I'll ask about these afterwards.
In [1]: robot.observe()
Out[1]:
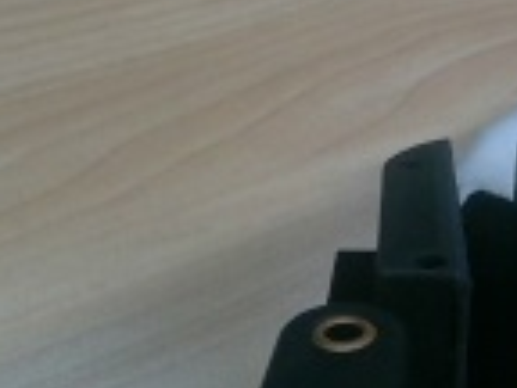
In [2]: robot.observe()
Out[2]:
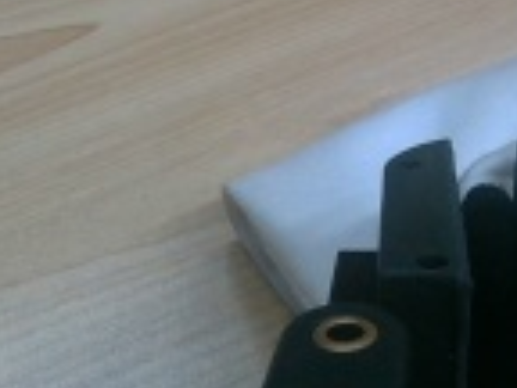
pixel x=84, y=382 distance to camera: 144mm
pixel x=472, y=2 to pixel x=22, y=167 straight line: 121mm
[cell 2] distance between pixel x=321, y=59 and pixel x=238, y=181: 51mm
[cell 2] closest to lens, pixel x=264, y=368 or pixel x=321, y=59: Pixel x=264, y=368
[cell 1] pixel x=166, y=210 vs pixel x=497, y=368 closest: Pixel x=497, y=368
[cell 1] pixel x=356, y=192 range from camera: 229mm
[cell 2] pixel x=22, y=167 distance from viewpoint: 170mm
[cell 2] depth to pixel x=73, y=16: 196mm
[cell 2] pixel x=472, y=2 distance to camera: 206mm
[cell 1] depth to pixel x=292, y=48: 264mm
